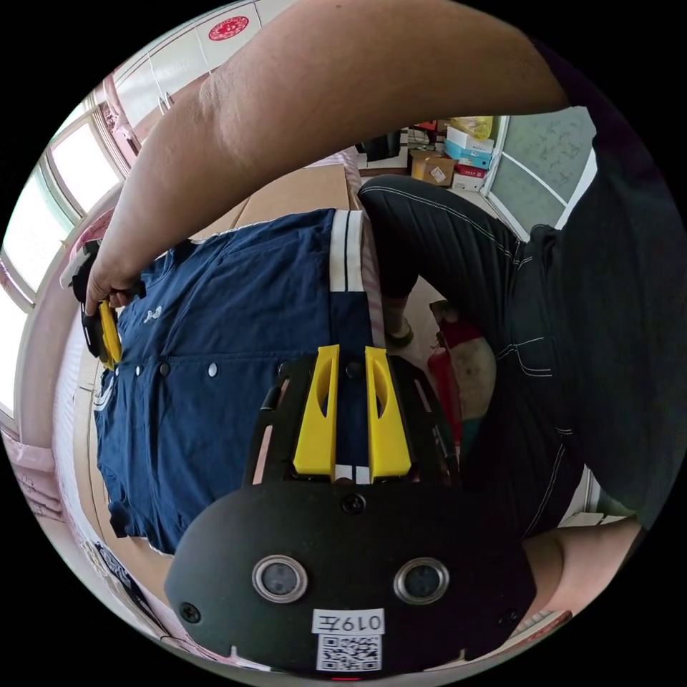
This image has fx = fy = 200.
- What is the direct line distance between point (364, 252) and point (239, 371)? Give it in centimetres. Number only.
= 25.8
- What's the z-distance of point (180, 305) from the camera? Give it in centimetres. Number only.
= 29.1
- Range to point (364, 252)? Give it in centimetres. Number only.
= 30.7
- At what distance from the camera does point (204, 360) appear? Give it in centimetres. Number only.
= 24.2
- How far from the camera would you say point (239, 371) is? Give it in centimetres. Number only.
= 23.1
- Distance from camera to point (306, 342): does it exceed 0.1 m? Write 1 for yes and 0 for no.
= 1
